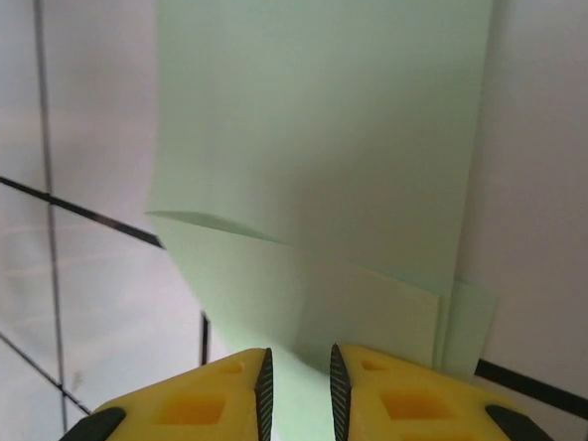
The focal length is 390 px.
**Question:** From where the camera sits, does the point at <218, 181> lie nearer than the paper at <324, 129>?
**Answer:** no

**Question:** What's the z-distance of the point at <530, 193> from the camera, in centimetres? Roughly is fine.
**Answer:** Its depth is about 7 cm.

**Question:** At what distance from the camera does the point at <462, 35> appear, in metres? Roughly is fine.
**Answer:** Maybe 0.07 m.

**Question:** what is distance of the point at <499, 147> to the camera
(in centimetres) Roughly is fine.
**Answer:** Close to 7 cm.

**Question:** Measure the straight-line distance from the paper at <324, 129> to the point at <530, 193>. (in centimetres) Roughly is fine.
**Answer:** Looks like 4 cm.

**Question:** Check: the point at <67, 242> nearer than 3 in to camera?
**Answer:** no

